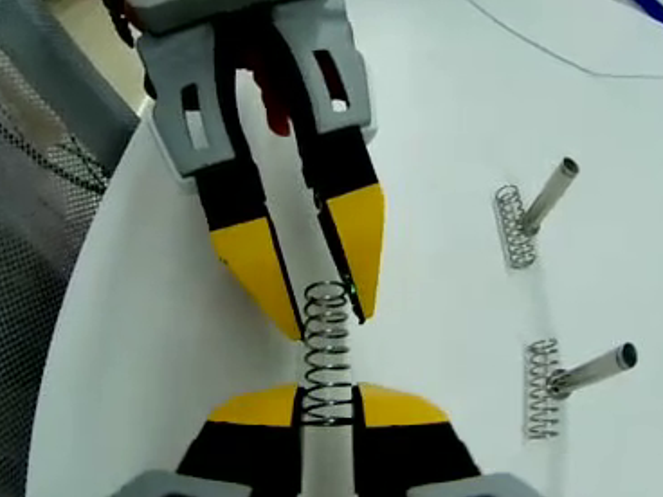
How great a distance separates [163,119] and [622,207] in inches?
11.89

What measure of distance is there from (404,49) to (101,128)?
0.264 metres

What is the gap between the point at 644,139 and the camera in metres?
0.272

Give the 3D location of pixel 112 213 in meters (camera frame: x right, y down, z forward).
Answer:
(-0.136, -0.019, 0.209)

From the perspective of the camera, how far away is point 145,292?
0.185 m

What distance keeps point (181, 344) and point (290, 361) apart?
5.4cm

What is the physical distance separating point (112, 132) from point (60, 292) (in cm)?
12.1

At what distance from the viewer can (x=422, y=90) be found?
27.5 centimetres

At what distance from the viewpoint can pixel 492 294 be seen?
0.192 meters

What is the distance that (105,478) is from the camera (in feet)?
0.440

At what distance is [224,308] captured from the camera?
0.183 metres

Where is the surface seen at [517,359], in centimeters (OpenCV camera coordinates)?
(9.6, 5.9, 17.4)

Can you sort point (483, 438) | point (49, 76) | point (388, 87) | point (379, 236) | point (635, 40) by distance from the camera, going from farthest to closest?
point (635, 40) > point (388, 87) > point (49, 76) > point (483, 438) > point (379, 236)

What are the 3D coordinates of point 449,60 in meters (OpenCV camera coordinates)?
(0.108, -0.168, 0.301)

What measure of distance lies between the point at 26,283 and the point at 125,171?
0.103 m

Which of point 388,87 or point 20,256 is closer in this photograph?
point 20,256

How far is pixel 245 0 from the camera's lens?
11.5 cm

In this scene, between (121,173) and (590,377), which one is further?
(121,173)

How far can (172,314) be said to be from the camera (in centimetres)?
18.0

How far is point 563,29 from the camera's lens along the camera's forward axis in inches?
14.64

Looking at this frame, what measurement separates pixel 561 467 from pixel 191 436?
7.11 inches

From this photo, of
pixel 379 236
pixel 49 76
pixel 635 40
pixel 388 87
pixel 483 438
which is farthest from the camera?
pixel 635 40

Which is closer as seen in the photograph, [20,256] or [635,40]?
[20,256]
